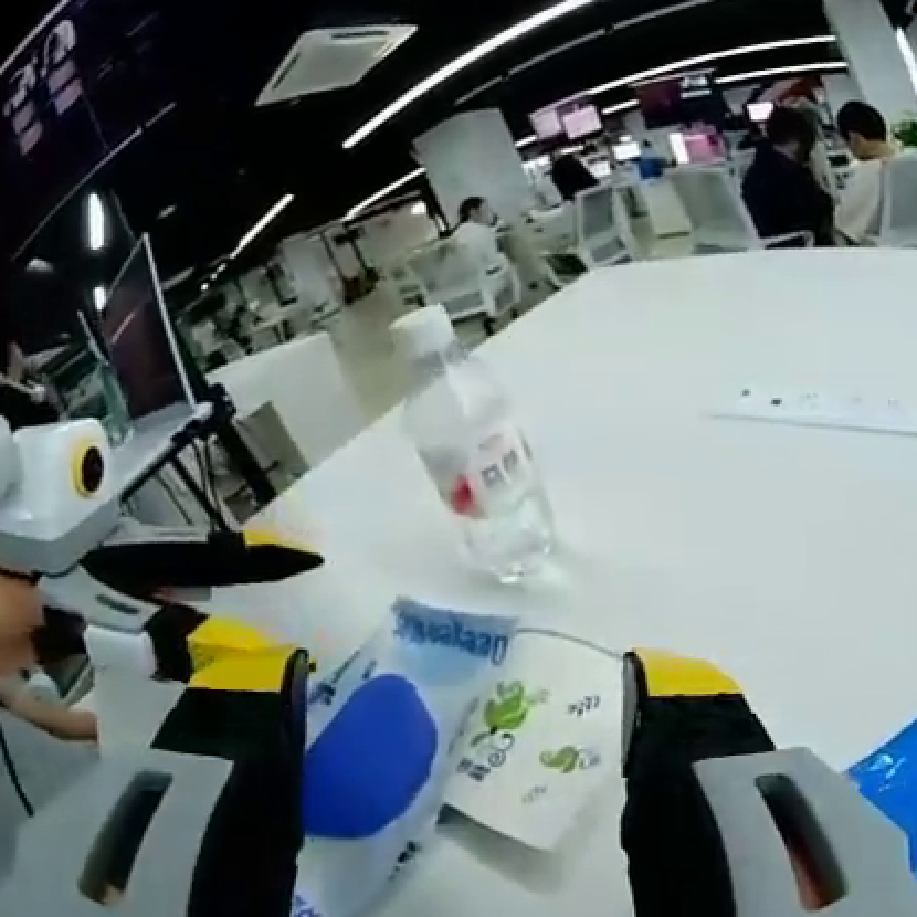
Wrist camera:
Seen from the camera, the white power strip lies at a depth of 32.0 cm.
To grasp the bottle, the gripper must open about 5.3 cm.
